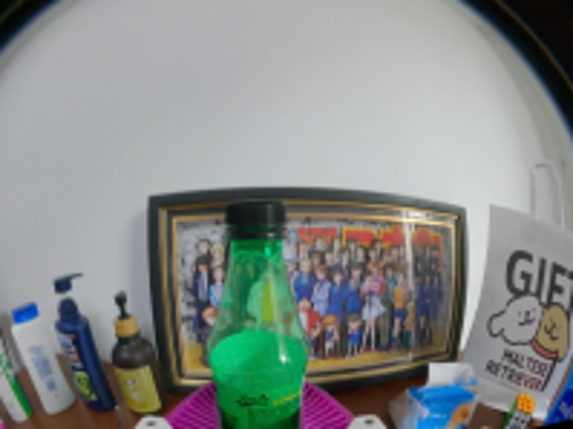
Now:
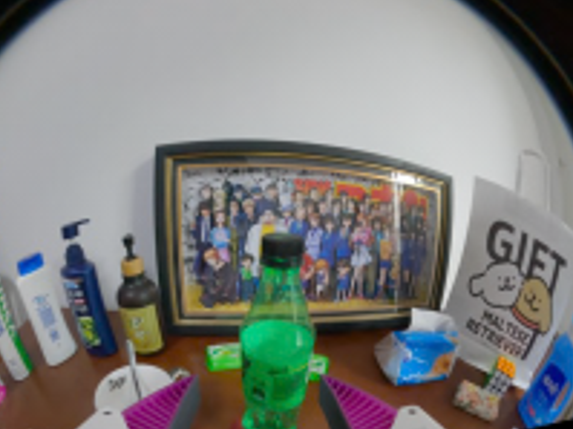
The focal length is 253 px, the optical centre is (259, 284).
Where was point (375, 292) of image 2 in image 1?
[390, 343]
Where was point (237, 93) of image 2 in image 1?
[233, 135]
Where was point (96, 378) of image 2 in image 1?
out of view
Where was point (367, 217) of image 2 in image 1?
[378, 264]
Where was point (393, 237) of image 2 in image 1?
[406, 283]
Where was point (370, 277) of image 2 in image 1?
[383, 329]
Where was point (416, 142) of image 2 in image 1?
[424, 174]
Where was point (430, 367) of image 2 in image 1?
[448, 419]
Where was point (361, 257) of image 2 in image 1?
[373, 309]
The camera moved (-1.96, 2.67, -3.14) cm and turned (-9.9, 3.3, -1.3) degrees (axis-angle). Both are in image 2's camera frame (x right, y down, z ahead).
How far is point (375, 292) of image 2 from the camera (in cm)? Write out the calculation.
In image 1: (390, 343)
Lens distortion: too large to triangulate
Depth by eye ≈ 47.9 cm
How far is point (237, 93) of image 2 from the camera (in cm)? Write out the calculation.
In image 1: (233, 135)
Lens distortion: too large to triangulate
Depth by eye ≈ 37.9 cm
